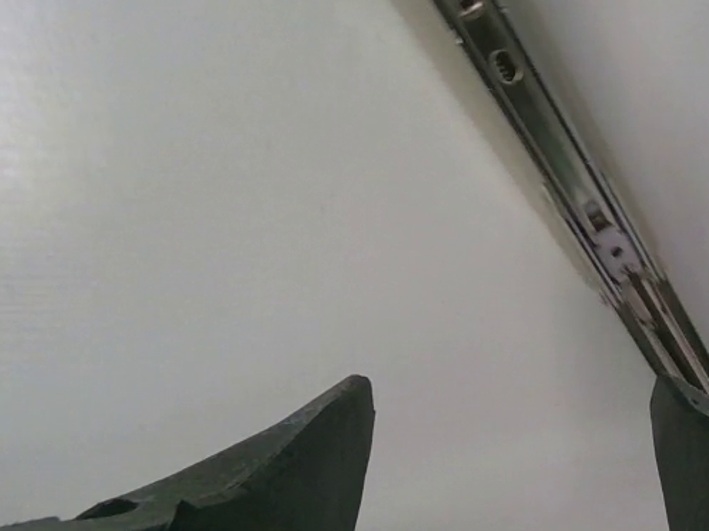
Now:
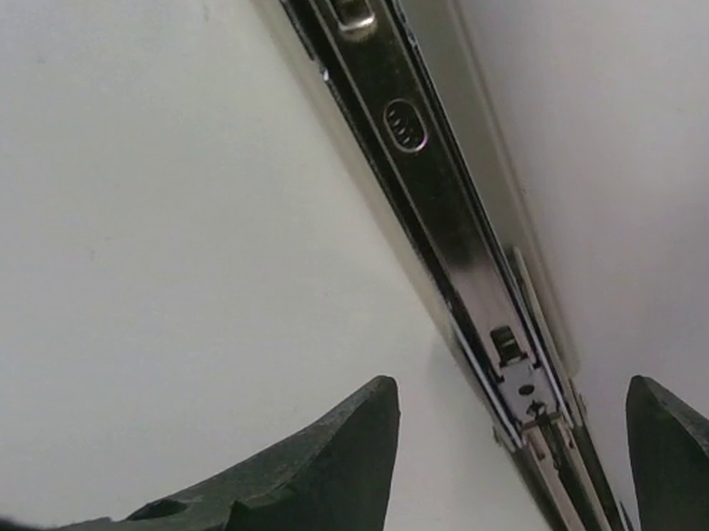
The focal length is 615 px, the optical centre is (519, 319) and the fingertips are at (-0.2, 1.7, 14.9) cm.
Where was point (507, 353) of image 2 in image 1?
[598, 223]
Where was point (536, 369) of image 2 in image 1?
[621, 234]
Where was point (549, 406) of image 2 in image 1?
[636, 264]
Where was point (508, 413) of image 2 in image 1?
[608, 273]
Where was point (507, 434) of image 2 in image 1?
[610, 291]
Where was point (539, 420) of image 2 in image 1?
[632, 278]
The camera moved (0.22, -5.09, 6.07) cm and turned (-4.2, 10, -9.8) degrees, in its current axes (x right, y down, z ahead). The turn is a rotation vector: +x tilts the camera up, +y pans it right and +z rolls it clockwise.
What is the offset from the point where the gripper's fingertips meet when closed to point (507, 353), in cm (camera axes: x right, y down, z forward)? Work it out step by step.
Same point in image 1: (598, 223)
Lens distortion: small
With the camera's turn undone = (598, 223) rotated by (4.2, -10, 9.8) degrees = (510, 183)
Parallax in y = 183 − 353 = -170 px
Pixels from centre = 183 − 319 = -136 px
Depth = (focal length × move down − pixels from centre × move ahead) ÷ parallax = (615 × (-5.09) − (-136) × 6.07) ÷ (-170) = (-3130.35 − (-825.52)) ÷ (-170) = -2304.83 ÷ (-170) = 13.6 cm
Right of the camera = (x − centre x) × depth ÷ focal length = (507 − 519) × 13.6 ÷ 615 = -0.3 cm
Down from the camera = (y − centre y) × depth ÷ focal length = (353 − 319) × 13.6 ÷ 615 = 0.8 cm
From the fingertips = (right, down, depth) − fingertips = (-0.3, 0.8, 13.6) − (-0.2, 1.7, 14.9) = (-0.1, -0.9, -1.3) cm
Between the fingers? maybe
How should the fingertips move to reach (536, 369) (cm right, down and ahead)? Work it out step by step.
Same point in image 1: (621, 234)
Lens distortion: small
With the camera's turn undone = (621, 234) rotated by (4.2, -10, 9.8) degrees = (531, 199)
Parallax in y = 199 − 369 = -170 px
Pixels from centre = 199 − 319 = -120 px
Depth = (focal length × move down − pixels from centre × move ahead) ÷ parallax = (615 × (-5.09) − (-120) × 6.07) ÷ (-170) = (-3130.35 − (-728.4)) ÷ (-170) = -2401.95 ÷ (-170) = 14.1 cm
Right of the camera = (x − centre x) × depth ÷ focal length = (536 − 519) × 14.1 ÷ 615 = 0.4 cm
Down from the camera = (y − centre y) × depth ÷ focal length = (369 − 319) × 14.1 ÷ 615 = 1.1 cm
From the fingertips = (right, down, depth) − fingertips = (0.4, 1.1, 14.1) − (-0.2, 1.7, 14.9) = (0.6, -0.6, -0.8) cm
Between the fingers? maybe
